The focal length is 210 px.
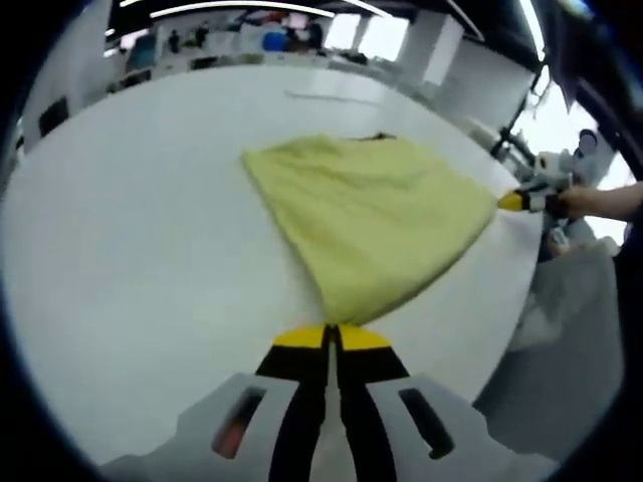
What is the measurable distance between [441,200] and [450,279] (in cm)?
12.7

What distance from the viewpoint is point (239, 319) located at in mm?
116

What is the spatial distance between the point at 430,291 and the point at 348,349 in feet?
0.366

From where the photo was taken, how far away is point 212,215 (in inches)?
6.26

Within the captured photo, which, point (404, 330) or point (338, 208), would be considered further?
point (338, 208)

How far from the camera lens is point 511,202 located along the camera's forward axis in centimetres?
26.9

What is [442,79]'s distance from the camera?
3.123 meters

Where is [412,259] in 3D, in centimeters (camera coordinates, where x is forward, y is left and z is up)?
(17.6, -7.2, -2.0)

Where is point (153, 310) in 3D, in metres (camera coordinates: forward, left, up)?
(0.098, 0.116, -0.049)

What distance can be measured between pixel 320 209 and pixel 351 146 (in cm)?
14.3

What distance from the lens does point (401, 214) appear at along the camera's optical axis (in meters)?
0.214

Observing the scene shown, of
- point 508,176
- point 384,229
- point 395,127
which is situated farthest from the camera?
point 508,176

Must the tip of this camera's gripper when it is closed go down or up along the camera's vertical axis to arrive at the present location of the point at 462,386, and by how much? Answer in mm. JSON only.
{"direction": "down", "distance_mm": 68}

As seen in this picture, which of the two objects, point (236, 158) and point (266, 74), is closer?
point (236, 158)

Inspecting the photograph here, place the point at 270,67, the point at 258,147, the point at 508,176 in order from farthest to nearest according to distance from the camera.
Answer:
the point at 270,67 > the point at 508,176 > the point at 258,147

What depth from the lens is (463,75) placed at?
304.5cm

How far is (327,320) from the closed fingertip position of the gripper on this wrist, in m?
0.006

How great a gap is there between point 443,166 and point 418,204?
0.604ft

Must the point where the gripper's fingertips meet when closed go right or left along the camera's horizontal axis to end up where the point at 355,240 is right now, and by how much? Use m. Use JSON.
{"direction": "right", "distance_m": 0.023}

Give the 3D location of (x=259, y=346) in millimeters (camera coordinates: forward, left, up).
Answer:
(109, 41, -65)

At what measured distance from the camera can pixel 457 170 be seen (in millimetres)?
371

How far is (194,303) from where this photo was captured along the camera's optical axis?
0.370 feet

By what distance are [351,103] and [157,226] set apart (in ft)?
1.669

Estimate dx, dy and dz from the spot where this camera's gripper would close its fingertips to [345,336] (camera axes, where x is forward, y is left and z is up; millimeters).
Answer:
(-27, -10, 1)

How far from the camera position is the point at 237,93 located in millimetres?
369

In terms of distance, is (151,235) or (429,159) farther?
(429,159)

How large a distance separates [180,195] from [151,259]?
0.234ft
